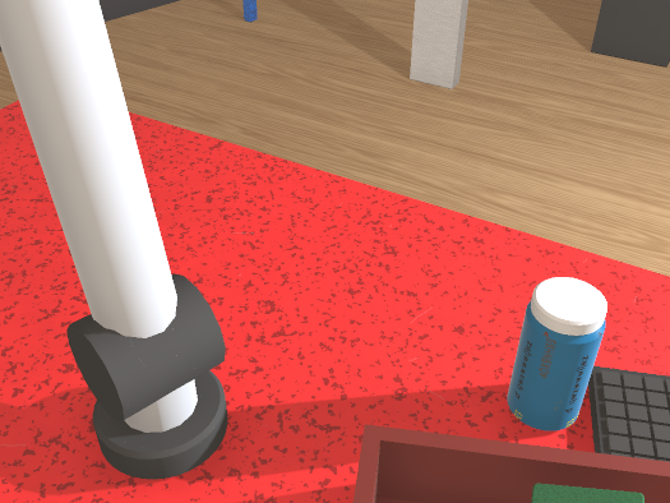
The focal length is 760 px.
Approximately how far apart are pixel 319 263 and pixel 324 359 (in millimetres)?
150

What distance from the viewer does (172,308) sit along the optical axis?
58.0cm

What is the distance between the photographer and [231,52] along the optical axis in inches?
111.68

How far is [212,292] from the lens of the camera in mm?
818

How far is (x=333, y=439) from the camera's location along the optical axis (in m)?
0.664

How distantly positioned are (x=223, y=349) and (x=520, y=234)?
0.440m

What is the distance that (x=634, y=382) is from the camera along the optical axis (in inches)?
27.42

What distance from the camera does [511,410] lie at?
68.3 centimetres

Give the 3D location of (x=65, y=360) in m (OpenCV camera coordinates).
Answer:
(-0.264, 0.107, 0.737)

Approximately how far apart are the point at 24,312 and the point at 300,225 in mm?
325

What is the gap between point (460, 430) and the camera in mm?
672

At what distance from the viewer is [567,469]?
559 mm

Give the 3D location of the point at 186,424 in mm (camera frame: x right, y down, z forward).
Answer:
(-124, 145, 632)

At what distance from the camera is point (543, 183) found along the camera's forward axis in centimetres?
213.3

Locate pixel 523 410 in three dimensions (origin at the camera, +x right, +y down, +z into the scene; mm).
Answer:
(165, 139, 665)

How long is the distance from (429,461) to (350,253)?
341mm
